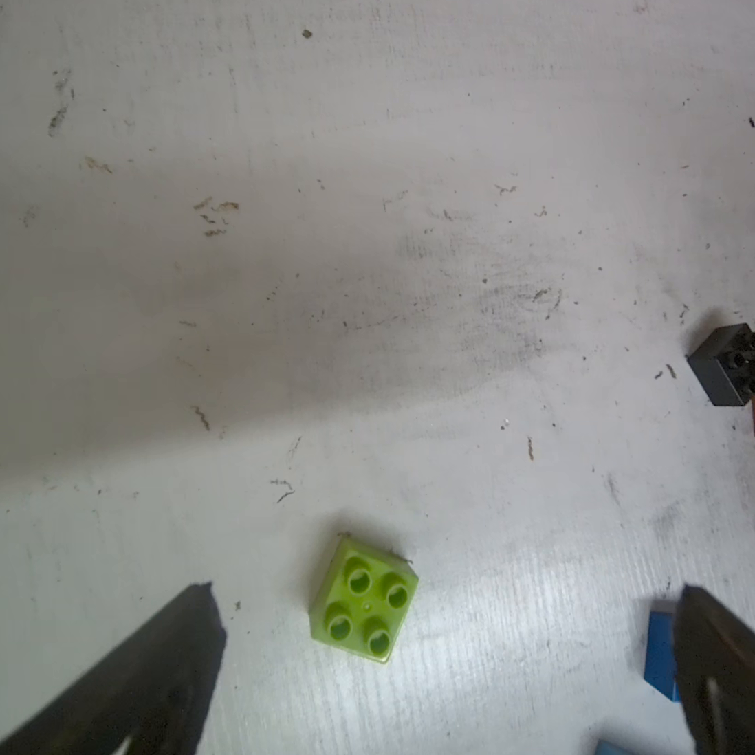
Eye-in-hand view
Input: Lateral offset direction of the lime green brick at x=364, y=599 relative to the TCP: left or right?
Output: Left
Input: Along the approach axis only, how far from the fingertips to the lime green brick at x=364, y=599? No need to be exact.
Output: Roughly 2 in
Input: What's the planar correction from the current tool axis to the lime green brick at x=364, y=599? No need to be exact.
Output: 1 in to the left; 3 in down
